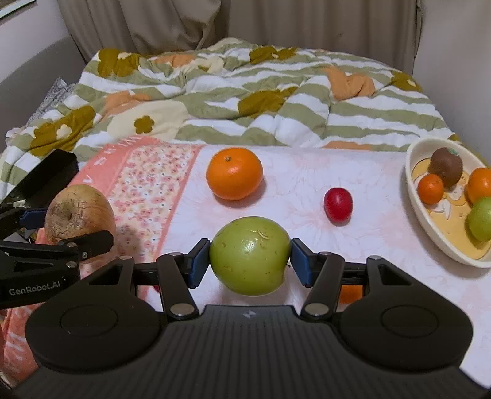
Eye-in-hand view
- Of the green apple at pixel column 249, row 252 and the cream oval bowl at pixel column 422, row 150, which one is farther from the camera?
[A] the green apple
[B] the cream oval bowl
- [B]
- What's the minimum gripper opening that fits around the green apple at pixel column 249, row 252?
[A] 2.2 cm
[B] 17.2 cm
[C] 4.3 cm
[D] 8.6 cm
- [C]
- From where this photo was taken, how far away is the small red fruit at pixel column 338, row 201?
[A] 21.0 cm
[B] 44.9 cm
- [A]
